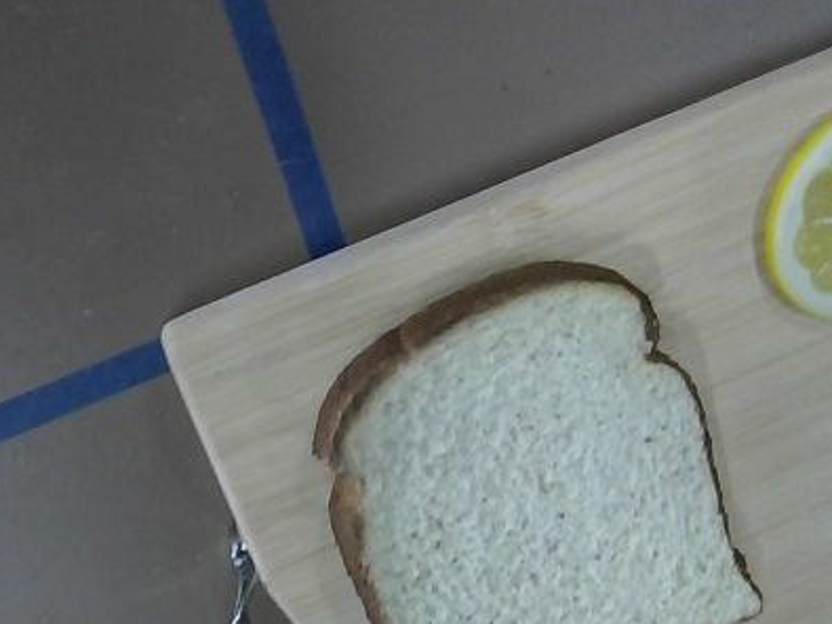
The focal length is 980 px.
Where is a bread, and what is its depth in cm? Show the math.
Pixel: (529, 521)
Edge pixels: (353, 579), (703, 411)
Apparent span = √((703 - 353)² + (579 - 411)²) = 388 px
Real span ≈ 10.2 cm
Distance = focal length · real span / apparent span = 980 · 10.2 / 388 = 25.8 cm
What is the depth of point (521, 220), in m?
0.246
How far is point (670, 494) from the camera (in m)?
0.269
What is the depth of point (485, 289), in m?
0.241
